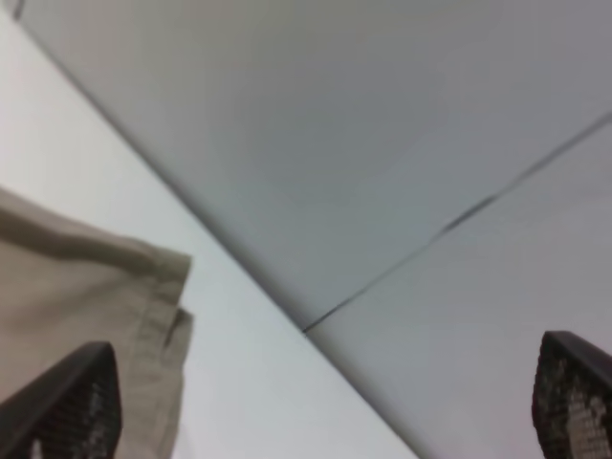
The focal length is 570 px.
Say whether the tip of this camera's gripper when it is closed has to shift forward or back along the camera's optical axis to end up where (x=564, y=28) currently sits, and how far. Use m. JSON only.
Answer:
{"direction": "forward", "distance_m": 0.252}

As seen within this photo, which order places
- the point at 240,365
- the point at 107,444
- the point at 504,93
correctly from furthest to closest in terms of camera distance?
1. the point at 240,365
2. the point at 504,93
3. the point at 107,444

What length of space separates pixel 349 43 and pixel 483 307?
0.240 meters

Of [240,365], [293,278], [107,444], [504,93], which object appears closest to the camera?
[107,444]

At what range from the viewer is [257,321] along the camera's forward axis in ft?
1.736

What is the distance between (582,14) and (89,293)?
386 mm

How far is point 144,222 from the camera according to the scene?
1.665 feet

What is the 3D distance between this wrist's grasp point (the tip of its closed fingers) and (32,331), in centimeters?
33.6

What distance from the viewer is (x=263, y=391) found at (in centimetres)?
49.2

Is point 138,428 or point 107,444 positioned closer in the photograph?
point 107,444

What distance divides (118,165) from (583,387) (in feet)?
1.581

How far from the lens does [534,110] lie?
400mm

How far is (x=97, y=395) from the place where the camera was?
10.7 centimetres

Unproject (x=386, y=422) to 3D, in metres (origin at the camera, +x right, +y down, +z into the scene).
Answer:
(0.082, 0.187, 0.573)

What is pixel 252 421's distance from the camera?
47.1 centimetres

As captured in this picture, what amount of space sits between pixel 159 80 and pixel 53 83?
0.098m

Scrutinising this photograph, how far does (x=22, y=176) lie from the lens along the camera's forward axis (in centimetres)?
45.6

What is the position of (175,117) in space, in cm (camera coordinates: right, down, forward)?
(-11.8, -10.6, 52.9)

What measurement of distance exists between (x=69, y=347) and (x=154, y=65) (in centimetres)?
25.4

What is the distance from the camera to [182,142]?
0.539 metres

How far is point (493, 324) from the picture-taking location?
48.8 cm

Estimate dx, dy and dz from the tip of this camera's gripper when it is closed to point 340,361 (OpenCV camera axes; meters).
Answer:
(0.032, 0.099, 0.458)

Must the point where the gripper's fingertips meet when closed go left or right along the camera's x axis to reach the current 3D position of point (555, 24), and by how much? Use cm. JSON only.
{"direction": "right", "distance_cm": 15.6}

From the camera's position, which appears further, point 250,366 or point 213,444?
point 250,366

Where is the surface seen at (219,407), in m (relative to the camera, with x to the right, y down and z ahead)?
(-0.067, 0.139, 0.458)

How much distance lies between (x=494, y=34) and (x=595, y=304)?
0.713 ft
